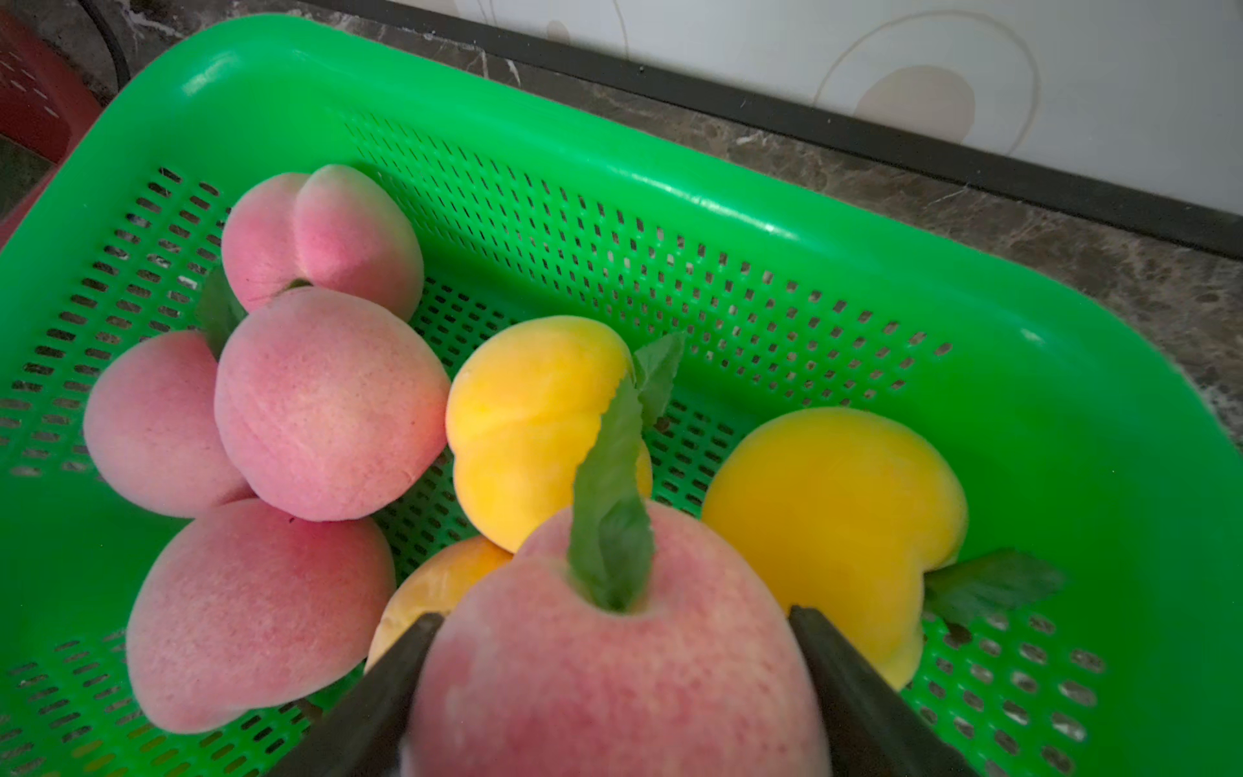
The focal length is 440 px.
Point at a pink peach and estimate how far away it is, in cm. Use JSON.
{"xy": [606, 692], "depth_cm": 5.9}
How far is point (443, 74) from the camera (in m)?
0.147
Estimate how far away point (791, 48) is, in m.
0.236
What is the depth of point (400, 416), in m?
0.148
